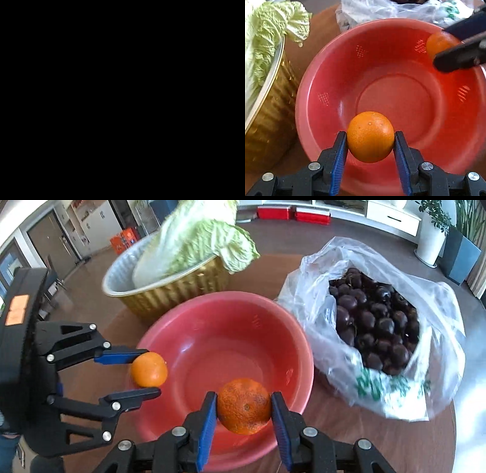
how much behind the spot at pixel (343, 195) is the spot at pixel (346, 44)
(Unit: cm) Format: JSON

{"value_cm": 3.2}

how far is it the spot at pixel (250, 117) to the red plastic basin at (329, 96)
(Unit: cm) Format: JSON

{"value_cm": 9.4}

camera to the red plastic basin at (329, 96) distance pls
(Unit: cm) Format: JSON

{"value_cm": 18.2}

Now determine: the spot at pixel (250, 117) or the spot at pixel (409, 37), which is farther from the camera? Format: JSON

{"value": "spot at pixel (409, 37)"}

I'd like the distance from the camera to the spot at pixel (459, 128). (Unit: cm) Format: JSON

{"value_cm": 13.3}

Between the spot at pixel (459, 128) and the spot at pixel (343, 195), how far is it (cm)? Format: JSON

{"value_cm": 14.4}

what depth is the spot at pixel (315, 115) at
(Unit: cm) Format: JSON

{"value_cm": 15.6}

